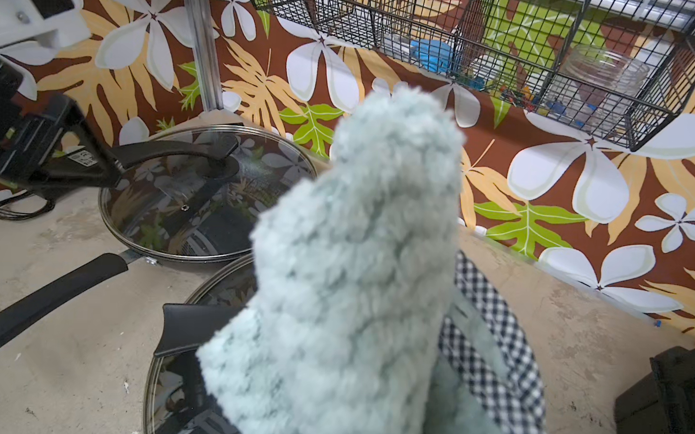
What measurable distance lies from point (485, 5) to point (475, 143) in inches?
7.78

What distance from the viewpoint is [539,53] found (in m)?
0.472

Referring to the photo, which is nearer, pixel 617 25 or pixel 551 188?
pixel 617 25

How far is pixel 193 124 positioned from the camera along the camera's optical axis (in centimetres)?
80.6

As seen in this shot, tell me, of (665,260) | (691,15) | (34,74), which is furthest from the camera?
(34,74)

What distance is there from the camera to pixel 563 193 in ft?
1.790

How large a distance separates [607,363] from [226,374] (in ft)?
1.962

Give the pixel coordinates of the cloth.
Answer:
(351, 298)

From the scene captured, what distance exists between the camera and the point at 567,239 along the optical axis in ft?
1.898

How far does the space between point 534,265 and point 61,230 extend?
2.717 ft

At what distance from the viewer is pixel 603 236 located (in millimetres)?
542

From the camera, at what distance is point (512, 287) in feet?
1.791

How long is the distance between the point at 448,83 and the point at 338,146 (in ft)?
1.871

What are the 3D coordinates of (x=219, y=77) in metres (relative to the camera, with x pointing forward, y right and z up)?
(0.862, -0.325, 0.330)

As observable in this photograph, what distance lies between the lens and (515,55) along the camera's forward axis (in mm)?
485

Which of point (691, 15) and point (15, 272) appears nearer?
point (691, 15)

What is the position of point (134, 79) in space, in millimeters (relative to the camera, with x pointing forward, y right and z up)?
(721, -450, 270)

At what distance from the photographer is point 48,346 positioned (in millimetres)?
399
